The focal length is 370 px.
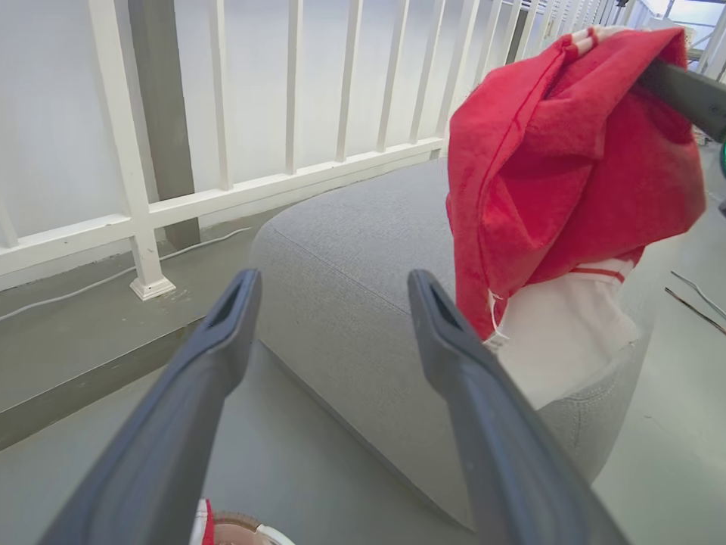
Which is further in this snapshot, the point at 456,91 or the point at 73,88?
the point at 456,91

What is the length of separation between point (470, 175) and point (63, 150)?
89.2 cm

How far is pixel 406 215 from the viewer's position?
59.5 cm

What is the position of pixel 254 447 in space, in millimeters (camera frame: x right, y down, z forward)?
(-182, 294, 606)

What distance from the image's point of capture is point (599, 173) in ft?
0.793

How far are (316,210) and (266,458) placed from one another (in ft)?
1.370

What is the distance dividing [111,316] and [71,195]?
32.5 cm

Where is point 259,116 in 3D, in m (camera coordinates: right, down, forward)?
(-0.310, -0.471, 1.066)

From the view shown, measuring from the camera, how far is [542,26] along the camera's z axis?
1.703 m

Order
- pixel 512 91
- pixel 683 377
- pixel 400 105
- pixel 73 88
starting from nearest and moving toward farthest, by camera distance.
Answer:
pixel 512 91, pixel 73 88, pixel 683 377, pixel 400 105

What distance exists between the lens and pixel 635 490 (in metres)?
0.663

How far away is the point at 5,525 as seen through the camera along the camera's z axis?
1.429ft

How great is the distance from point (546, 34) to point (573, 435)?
2.057 metres

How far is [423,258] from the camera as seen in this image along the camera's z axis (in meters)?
0.510

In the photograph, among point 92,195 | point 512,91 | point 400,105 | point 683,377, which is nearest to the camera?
point 512,91

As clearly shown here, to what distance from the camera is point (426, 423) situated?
1.467ft

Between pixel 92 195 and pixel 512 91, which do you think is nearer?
pixel 512 91

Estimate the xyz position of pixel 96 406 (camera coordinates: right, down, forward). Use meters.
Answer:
(-0.473, 0.241, 0.603)

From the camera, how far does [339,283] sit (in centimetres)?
50.0

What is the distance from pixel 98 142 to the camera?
0.760m

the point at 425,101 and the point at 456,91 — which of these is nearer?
the point at 425,101

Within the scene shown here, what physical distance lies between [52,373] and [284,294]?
426 mm

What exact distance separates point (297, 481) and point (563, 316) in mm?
486
